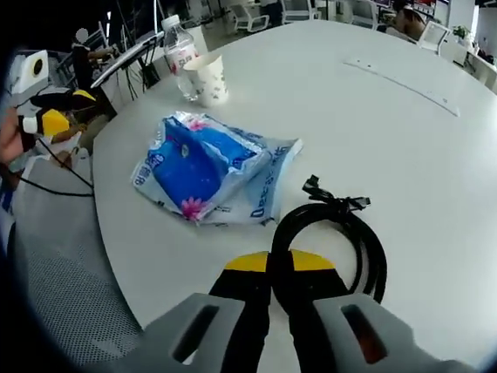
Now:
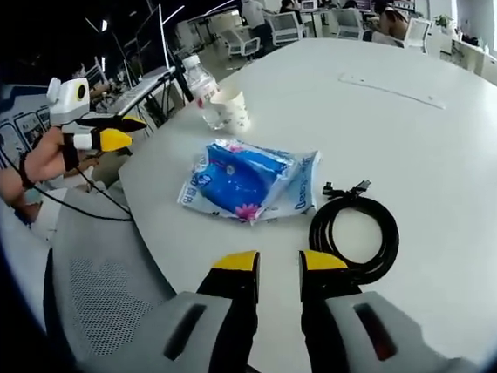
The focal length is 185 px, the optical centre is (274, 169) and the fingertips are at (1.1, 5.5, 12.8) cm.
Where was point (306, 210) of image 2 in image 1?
[264, 221]
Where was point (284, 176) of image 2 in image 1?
[241, 169]
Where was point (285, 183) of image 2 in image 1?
[244, 177]
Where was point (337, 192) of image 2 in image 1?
[323, 194]
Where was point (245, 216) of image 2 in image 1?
[188, 214]
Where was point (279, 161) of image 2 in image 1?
[245, 146]
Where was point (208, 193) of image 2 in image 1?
[158, 176]
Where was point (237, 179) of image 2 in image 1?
[191, 163]
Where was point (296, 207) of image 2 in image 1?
[253, 215]
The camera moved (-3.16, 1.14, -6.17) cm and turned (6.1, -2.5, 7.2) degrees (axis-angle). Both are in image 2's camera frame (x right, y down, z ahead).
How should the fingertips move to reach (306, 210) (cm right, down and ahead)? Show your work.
In image 1: (264, 221)
Lens distortion: small
Corrected for the turn = (264, 221) rotated by (-6.1, 2.5, -7.2) degrees = (280, 243)
Shift in y = 243 - 210 = 33 px
Pixels from centre = 243 - 169 = 74 px
Depth = (focal length * move down - pixels from centre * move ahead) / shift = (185 * 1.14 - 74 * (-6.17)) / 33 = (210.9 - (-456.58)) / 33 = 667.48 / 33 = 20.2 cm
Right of the camera ≈ 3.6 cm
Down from the camera ≈ 4.6 cm
Offset = (right, down, depth) - fingertips = (3.6, 4.6, 20.2) - (1.1, 5.5, 12.8) = (2.5, -0.9, 7.4) cm
Between the fingers? no
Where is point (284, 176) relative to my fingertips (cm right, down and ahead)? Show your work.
In image 1: (241, 169)
Lens distortion: small
Corrected for the turn = (241, 169) rotated by (-6.1, 2.5, -7.2) degrees = (251, 192)
Shift in x = 251 - 284 = -33 px
Pixels from centre = 251 - 274 = -23 px
Depth = (focal length * move right - pixels from centre * move ahead) / shift = (185 * (-3.16) - (-23) * (-6.17)) / (-33) = (-584.6 - 141.91) / (-33) = -726.51 / (-33) = 22.0 cm
Right of the camera = (x - centre x) * depth / focal length = (284 - 274) * 22.0 / 185 = 1.2 cm
Down from the camera = (y - centre y) * depth / focal length = (176 - 169) * 22.0 / 185 = 0.8 cm
Offset = (right, down, depth) - fingertips = (1.2, 0.8, 22.0) - (1.1, 5.5, 12.8) = (0.1, -4.7, 9.2) cm
Between the fingers? no
